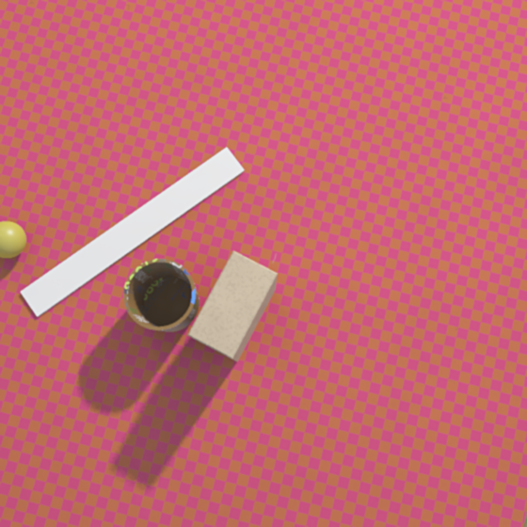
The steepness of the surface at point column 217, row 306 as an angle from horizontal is 0°.
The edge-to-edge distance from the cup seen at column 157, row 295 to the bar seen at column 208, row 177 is 3.0 cm.
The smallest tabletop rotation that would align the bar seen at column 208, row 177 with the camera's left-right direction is 36°.
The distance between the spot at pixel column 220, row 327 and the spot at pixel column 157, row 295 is 10.7 cm.
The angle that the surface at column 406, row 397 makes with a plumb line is 90°.
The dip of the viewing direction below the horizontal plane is 80°.
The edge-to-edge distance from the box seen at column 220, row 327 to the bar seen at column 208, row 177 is 6.6 cm.
